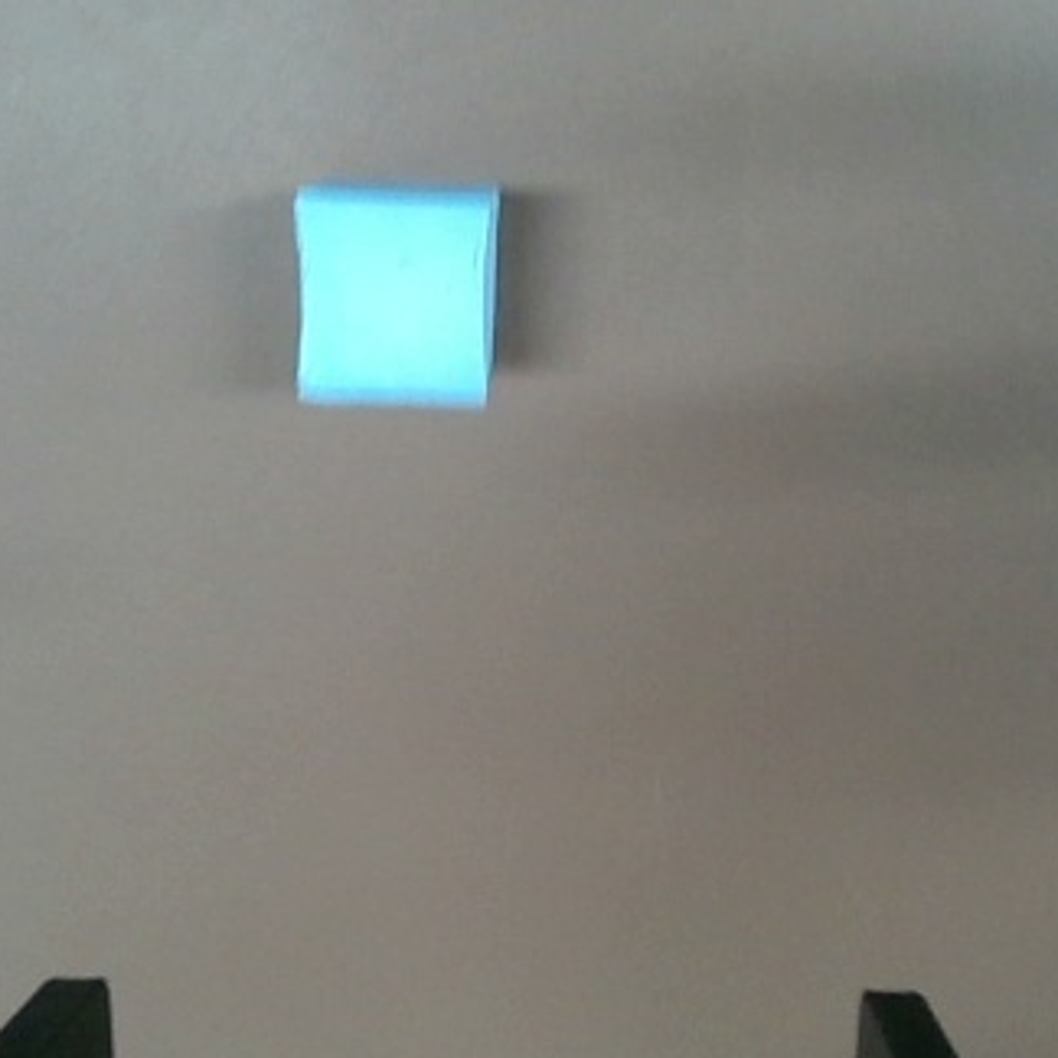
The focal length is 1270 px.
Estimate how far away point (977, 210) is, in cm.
43.1
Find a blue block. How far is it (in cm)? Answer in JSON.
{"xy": [400, 262], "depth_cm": 38.9}
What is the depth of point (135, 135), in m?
0.417
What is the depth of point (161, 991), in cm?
53.8
